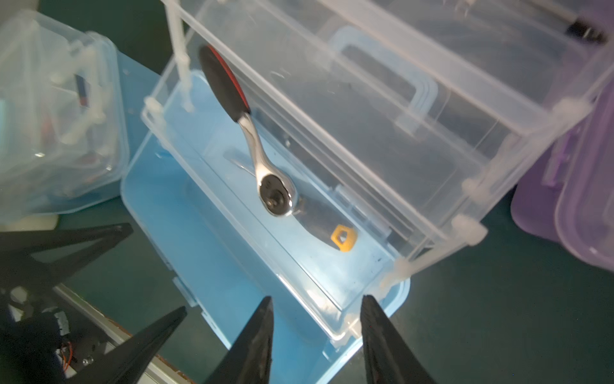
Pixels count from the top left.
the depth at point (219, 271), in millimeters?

It's 243 mm away.

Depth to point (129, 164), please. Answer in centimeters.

Around 23 cm.

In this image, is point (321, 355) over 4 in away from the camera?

yes

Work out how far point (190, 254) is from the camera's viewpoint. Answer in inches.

That's 9 in.

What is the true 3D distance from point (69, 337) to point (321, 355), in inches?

~17 in

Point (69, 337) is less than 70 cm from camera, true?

yes

